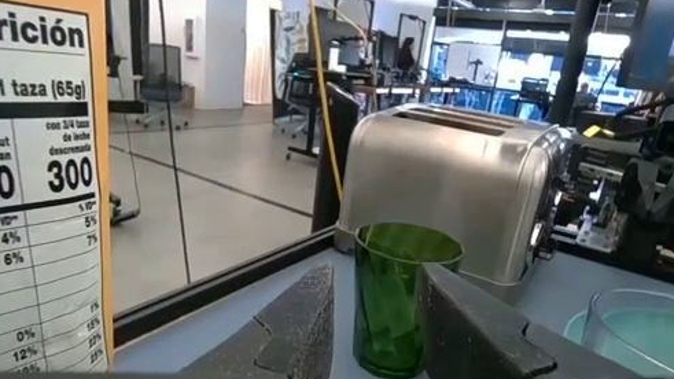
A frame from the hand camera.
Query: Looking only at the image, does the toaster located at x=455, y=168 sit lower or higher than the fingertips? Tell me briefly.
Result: In the image, the toaster located at x=455, y=168 appears higher than the fingertips.
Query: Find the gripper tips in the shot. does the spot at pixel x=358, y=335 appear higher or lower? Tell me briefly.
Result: The spot at pixel x=358, y=335 is lower in the shot.
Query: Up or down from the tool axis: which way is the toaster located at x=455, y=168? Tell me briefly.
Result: Go down.
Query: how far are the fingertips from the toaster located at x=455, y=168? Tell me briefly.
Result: Estimated at 40.8 cm.
